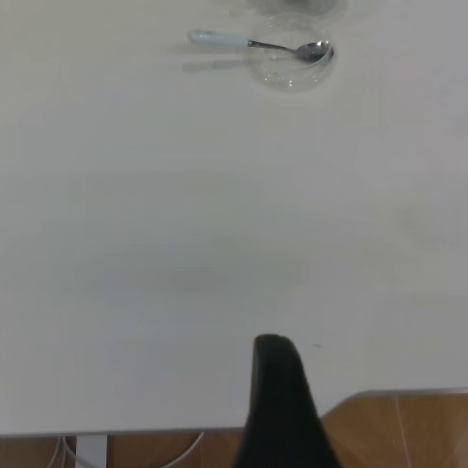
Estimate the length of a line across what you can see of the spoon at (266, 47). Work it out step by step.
Real span ≈ 13.4 cm
Edges: (190, 41), (325, 52)
Span in pixels = √((325 - 190)² + (52 - 41)²) = 135 px
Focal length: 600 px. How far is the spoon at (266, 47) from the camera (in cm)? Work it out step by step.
Depth = focal length · real span / span in pixels = 600 · 13.4 / 135 = 59.6 cm
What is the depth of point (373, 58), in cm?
58.9
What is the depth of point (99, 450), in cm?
135.7
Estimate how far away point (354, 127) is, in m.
0.557
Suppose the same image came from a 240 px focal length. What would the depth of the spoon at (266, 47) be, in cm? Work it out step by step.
Depth = focal length · real span / span in pixels = 240 · 13.4 / 135 = 23.8 cm
